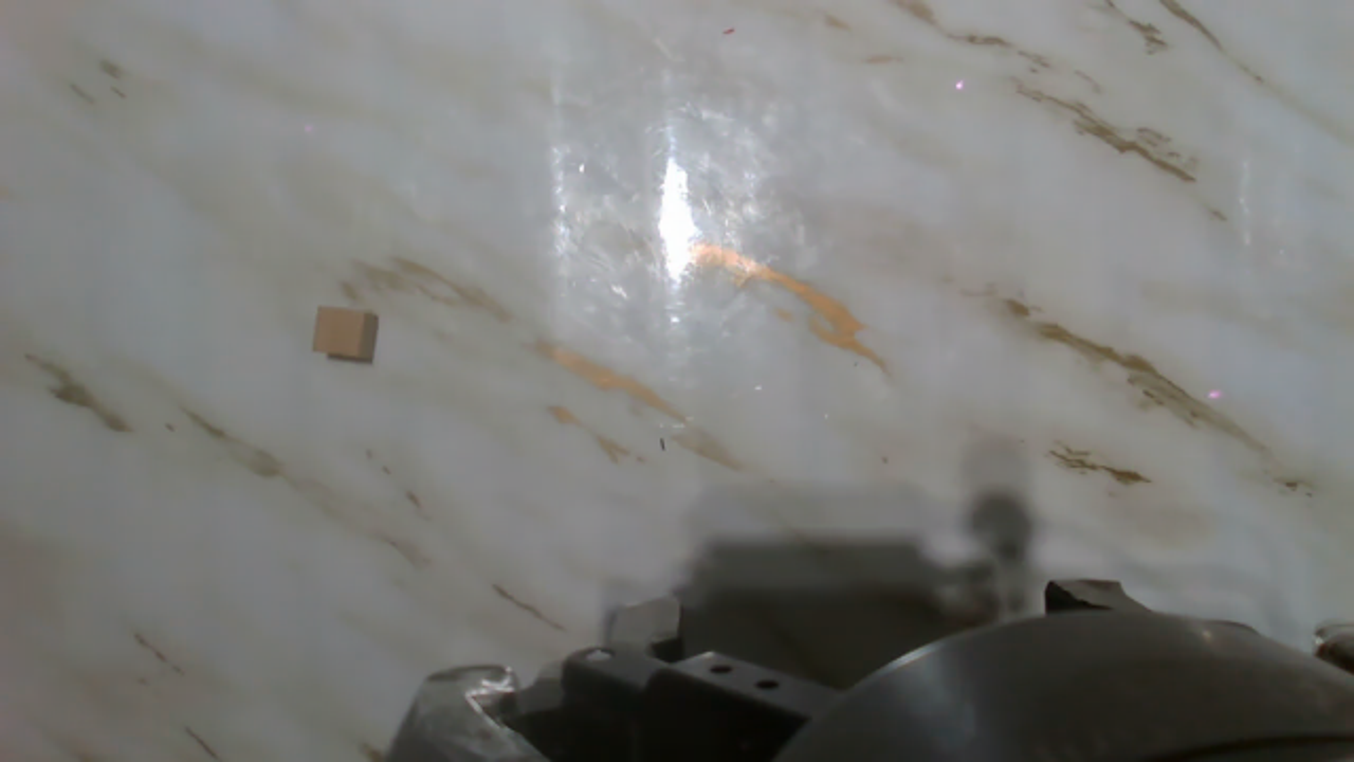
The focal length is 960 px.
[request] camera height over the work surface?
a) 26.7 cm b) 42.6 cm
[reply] b
